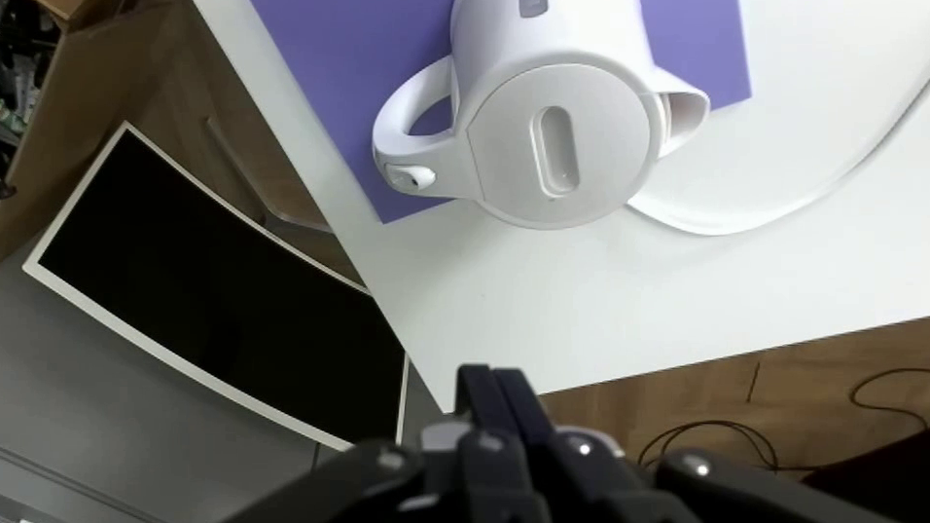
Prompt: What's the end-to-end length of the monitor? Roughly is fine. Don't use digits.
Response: seventy-two centimetres

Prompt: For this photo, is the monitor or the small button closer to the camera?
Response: the small button

